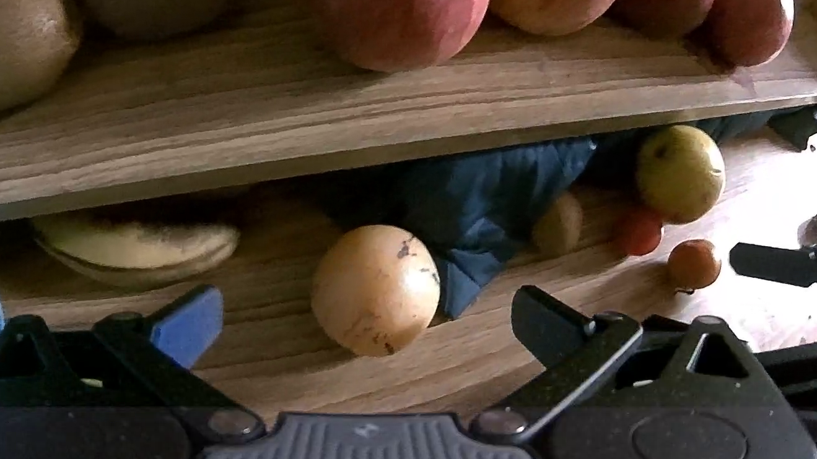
Going to the round yellow fruit near column 375, row 289 after the yellow-green pear, would the gripper head right or left? Answer: left
If the yellow-green pear were pulled directly toward the round yellow fruit near column 375, row 289, would it move to the left or right in the image? Answer: left
If the camera were level and pointing due south, would the small orange fruit near column 694, row 263 be toward the east or west? Answer: west
